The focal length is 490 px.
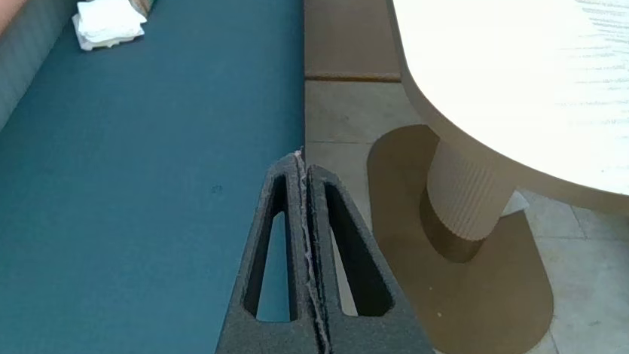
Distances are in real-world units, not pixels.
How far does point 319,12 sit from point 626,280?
1.025 m

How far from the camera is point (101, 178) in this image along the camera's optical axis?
648 millimetres

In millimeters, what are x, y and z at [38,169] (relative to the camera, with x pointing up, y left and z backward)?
(12, 388, -648)

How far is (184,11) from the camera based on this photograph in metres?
0.957

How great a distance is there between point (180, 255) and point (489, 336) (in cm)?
70.8

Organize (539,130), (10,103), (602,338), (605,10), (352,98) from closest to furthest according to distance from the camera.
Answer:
(539,130) → (605,10) → (10,103) → (602,338) → (352,98)

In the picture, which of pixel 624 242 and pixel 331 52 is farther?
pixel 331 52

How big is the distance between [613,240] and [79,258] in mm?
1165

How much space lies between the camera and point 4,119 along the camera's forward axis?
0.721 metres

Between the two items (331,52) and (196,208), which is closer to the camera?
(196,208)

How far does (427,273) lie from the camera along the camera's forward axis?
110.5 centimetres

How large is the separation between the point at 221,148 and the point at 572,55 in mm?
443

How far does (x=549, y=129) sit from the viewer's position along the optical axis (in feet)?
1.235

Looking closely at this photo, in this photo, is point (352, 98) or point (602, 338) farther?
point (352, 98)

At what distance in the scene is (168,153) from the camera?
69.1 cm

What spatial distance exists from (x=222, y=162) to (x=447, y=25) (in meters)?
0.355

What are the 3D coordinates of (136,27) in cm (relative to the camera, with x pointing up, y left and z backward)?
(27.9, 33.2, -89.2)

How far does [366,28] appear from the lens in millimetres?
1521

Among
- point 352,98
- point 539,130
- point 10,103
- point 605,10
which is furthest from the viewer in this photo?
point 352,98

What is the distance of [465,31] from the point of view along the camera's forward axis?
459 mm

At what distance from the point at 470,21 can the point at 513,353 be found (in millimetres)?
758

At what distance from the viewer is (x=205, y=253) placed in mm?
583

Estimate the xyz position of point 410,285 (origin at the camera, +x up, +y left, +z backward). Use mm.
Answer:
(-233, -200, -1082)
